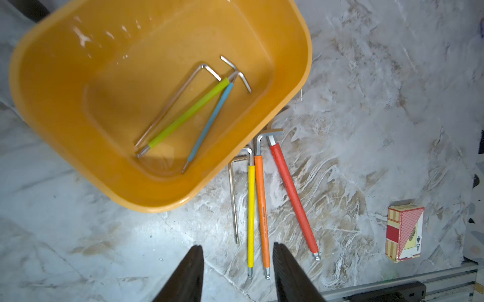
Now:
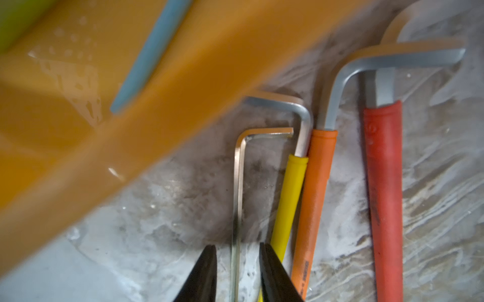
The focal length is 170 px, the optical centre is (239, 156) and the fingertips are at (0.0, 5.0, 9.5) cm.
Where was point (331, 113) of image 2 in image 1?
[258, 149]
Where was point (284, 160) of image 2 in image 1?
[247, 168]
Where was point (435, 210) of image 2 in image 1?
[309, 179]
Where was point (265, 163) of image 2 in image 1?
[240, 170]
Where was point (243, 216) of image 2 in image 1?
[235, 193]
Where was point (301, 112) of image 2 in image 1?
[249, 151]
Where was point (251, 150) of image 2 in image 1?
[234, 166]
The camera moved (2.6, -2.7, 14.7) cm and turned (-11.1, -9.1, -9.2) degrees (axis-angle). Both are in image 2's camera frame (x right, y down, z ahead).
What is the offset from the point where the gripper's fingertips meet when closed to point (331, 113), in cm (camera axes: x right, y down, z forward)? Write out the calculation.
Same point in image 1: (258, 149)
Lens distortion: small
Corrected for the turn = (258, 149) rotated by (11.1, 9.1, 9.2) degrees = (291, 120)
Shift in x = 291 - 331 = -40 px
Pixels from centre = 291 - 239 = 52 px
Depth = (focal length * move right - pixels from centre * move ahead) / shift = (170 * 2.6 - 52 * 14.7) / (-40) = (442 - 764.4) / (-40) = -322.4 / (-40) = 8.1 cm
Right of the camera = (x - centre x) * depth / focal length = (331 - 239) * 8.1 / 170 = 4.4 cm
Down from the camera = (y - centre y) * depth / focal length = (113 - 156) * 8.1 / 170 = -2.0 cm
Offset = (right, down, depth) - fingertips = (4.4, -2.0, 8.1) - (0.0, 5.0, 9.5) = (4.4, -7.0, -1.4) cm
Between the fingers? no
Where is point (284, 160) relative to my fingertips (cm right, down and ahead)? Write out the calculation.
Same point in image 1: (247, 168)
Lens distortion: small
Corrected for the turn = (247, 168) rotated by (11.1, 9.1, 9.2) degrees = (275, 138)
Shift in y = 138 - 160 = -22 px
Pixels from centre = 138 - 156 = -18 px
Depth = (focal length * move down - pixels from centre * move ahead) / shift = (170 * (-2.7) - (-18) * 14.7) / (-22) = (-459 - (-264.6)) / (-22) = -194.4 / (-22) = 8.8 cm
Right of the camera = (x - centre x) * depth / focal length = (284 - 239) * 8.8 / 170 = 2.3 cm
Down from the camera = (y - centre y) * depth / focal length = (160 - 156) * 8.8 / 170 = 0.2 cm
Offset = (right, down, depth) - fingertips = (2.3, 0.2, 8.8) - (0.0, 5.0, 9.5) = (2.3, -4.8, -0.7) cm
Between the fingers? no
